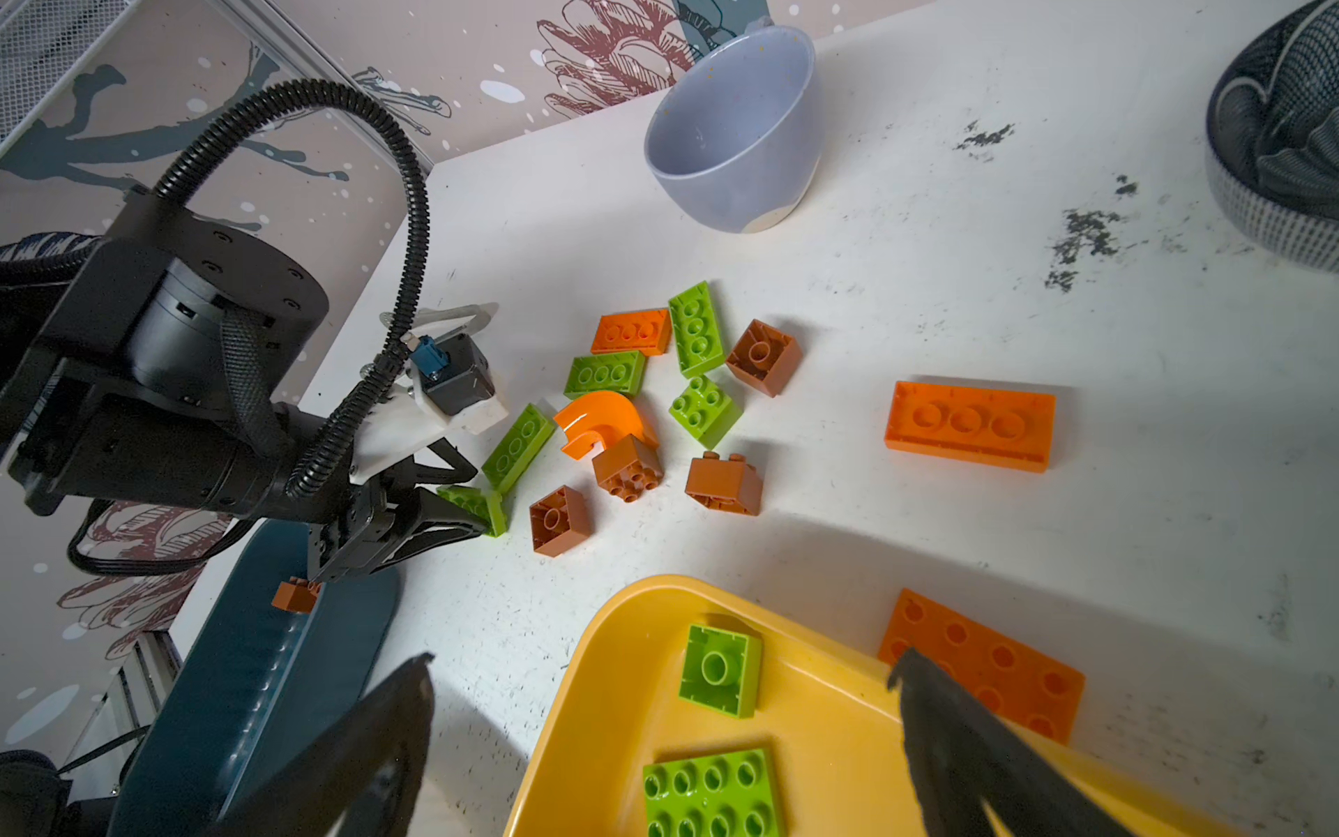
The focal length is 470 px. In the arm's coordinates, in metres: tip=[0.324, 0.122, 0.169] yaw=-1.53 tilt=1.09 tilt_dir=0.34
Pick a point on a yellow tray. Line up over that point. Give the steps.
Yellow tray: pixel (825, 722)
Spot straight below the gripper: (833, 698)
Gap right in the picture ≈ -0.005 m
Gap up in the picture ≈ -0.008 m
Picture right, in the arm's axes = (cos(yaw), sin(yaw)) = (cos(-1.53), sin(-1.53)) = (0.041, -0.999)
Picture up, in the arm's axes = (-sin(yaw), cos(yaw)) = (0.999, 0.041)
Move = gap right × picture right + gap up × picture up = -0.005 × (0.041, -0.999) + (-0.008) × (0.999, 0.041) = (-0.008, 0.005) m
New position = tip + move = (0.324, 0.122) + (-0.008, 0.005) = (0.316, 0.127) m
Length of the move = √((-0.008)² + 0.005²) = 0.009 m
Lined up already (within 0.02 m)? 0.009 < 0.02, so yes
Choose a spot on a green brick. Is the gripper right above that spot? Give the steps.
Green brick: pixel (713, 794)
Spot straight below the gripper: (833, 698)
Gap right in the picture ≈ -0.056 m
Gap up in the picture ≈ -0.034 m
Picture right, in the arm's axes = (cos(yaw), sin(yaw)) = (cos(-1.53), sin(-1.53)) = (0.041, -0.999)
Picture up, in the arm's axes = (-sin(yaw), cos(yaw)) = (0.999, 0.041)
Move = gap right × picture right + gap up × picture up = -0.056 × (0.041, -0.999) + (-0.034) × (0.999, 0.041) = (-0.036, 0.055) m
New position = tip + move = (0.324, 0.122) + (-0.036, 0.055) = (0.288, 0.177) m
Length of the move = √((-0.036)² + 0.055²) = 0.066 m
Lined up (within 0.02 m)? 0.066 ≥ 0.02, so no
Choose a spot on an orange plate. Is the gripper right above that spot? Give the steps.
Orange plate: pixel (955, 423)
Spot straight below the gripper: (833, 698)
Gap right in the picture ≈ 0.077 m
Gap up in the picture ≈ 0.104 m
Picture right, in the arm's axes = (cos(yaw), sin(yaw)) = (cos(-1.53), sin(-1.53)) = (0.041, -0.999)
Picture up, in the arm's axes = (-sin(yaw), cos(yaw)) = (0.999, 0.041)
Move = gap right × picture right + gap up × picture up = 0.077 × (0.041, -0.999) + 0.104 × (0.999, 0.041) = (0.107, -0.073) m
New position = tip + move = (0.324, 0.122) + (0.107, -0.073) = (0.431, 0.049) m
Length of the move = √(0.107² + (-0.073)²) = 0.130 m
Lined up (within 0.02 m)? 0.130 ≥ 0.02, so no
